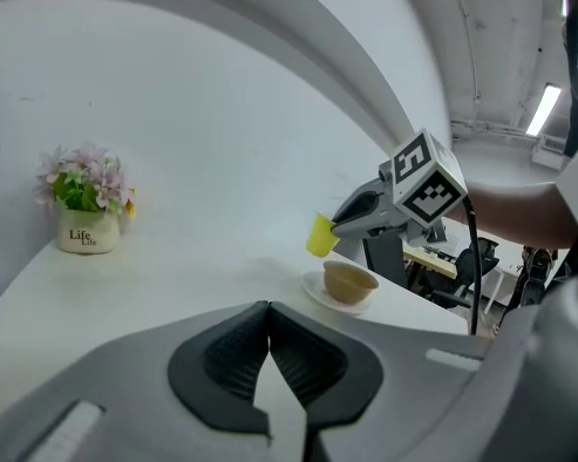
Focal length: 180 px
Where in the image can you see a white saucer? Answer "missing" if you can't see it.
(318, 292)
How far is the surface at (378, 107) from me, looking through this camera? Round it. Write numbers in words.
seventy-three centimetres
how far away is the yellow cup at (320, 235) from the camera in this shot
Round it. Write numbers in words. Answer "missing" if you can't see it.
thirty-one centimetres
